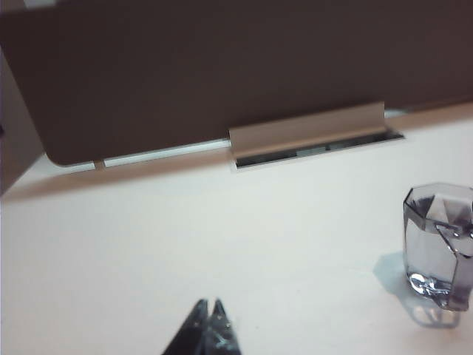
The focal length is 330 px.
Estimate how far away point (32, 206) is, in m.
0.66
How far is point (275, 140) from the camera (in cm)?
77.4
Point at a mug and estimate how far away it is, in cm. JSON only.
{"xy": [440, 245], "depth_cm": 30.6}
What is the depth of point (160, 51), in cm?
67.8
